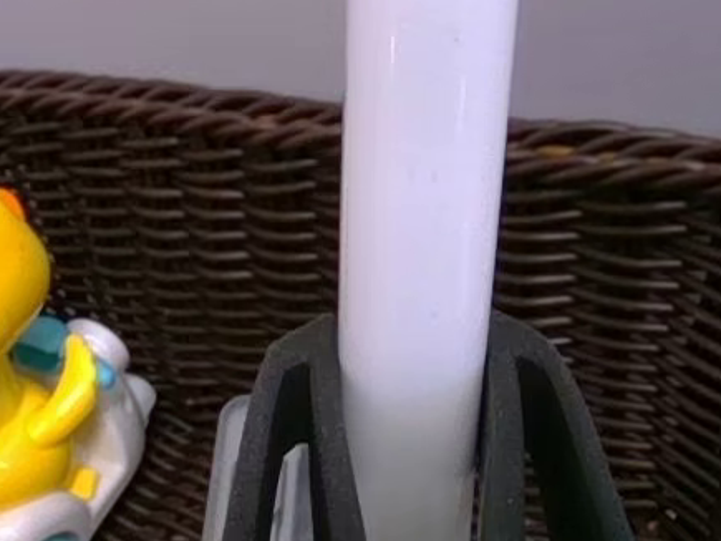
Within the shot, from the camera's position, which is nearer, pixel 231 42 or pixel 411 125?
pixel 411 125

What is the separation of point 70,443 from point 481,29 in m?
0.191

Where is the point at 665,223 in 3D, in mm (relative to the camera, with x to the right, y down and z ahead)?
(63, -9, 232)

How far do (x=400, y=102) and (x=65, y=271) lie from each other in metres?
0.232

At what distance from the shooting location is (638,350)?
0.249 metres

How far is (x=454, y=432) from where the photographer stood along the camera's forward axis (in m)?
0.125

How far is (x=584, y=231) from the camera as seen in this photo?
0.241 m

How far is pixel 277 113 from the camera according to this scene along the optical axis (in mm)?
266

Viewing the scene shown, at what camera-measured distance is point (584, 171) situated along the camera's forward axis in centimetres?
23.1

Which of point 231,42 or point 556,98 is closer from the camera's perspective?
point 556,98

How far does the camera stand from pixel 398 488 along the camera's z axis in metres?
0.127

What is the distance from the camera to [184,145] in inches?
10.93

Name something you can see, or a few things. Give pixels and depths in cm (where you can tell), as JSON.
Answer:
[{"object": "slim white pen", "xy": [430, 128], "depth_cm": 11.1}, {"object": "flat grey case", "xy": [227, 462]}]

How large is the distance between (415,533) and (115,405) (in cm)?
16.9

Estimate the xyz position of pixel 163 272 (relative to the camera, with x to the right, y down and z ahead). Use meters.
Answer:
(-0.056, 0.001, 0.304)

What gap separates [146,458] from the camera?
31.5cm

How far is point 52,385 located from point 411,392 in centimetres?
17.0
